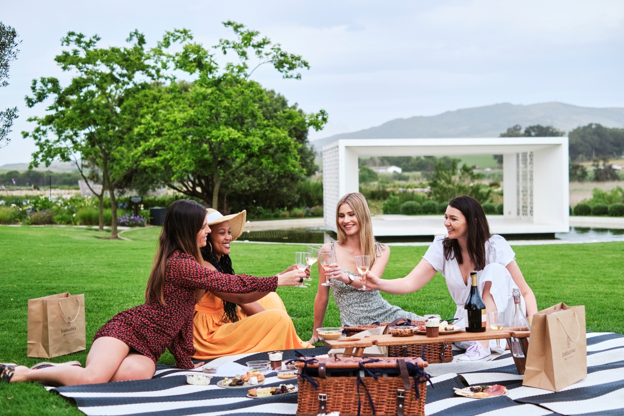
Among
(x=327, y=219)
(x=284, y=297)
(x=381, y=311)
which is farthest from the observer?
(x=327, y=219)

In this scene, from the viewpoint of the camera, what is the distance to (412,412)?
2992mm

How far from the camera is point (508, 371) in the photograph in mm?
3945

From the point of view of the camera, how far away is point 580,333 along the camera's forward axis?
365 cm

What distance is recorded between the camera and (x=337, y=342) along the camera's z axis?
3.32 m

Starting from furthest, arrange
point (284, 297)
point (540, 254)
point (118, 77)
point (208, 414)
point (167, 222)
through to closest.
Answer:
point (118, 77) → point (540, 254) → point (284, 297) → point (167, 222) → point (208, 414)

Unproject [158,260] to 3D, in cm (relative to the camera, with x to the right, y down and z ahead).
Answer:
(-103, 36, 381)

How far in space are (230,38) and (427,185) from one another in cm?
2538

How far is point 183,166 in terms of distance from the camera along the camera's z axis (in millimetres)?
17656

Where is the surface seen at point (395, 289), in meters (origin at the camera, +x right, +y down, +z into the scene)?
(0.63, 0.62, 4.30)

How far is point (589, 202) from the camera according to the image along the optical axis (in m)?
27.8

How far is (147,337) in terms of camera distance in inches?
148

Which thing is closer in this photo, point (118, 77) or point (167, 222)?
point (167, 222)

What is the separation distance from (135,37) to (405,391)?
606 inches

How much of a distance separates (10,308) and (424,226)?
13516 mm

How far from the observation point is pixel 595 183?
121 ft

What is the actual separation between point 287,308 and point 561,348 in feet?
12.8

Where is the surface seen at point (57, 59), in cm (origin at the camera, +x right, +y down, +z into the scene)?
(-672, -393, 1498)

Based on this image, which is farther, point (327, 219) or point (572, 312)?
point (327, 219)

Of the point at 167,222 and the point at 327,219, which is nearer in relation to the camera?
the point at 167,222

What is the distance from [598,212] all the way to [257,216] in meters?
16.6

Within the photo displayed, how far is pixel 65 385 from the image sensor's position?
11.6ft

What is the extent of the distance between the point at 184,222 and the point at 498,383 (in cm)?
234
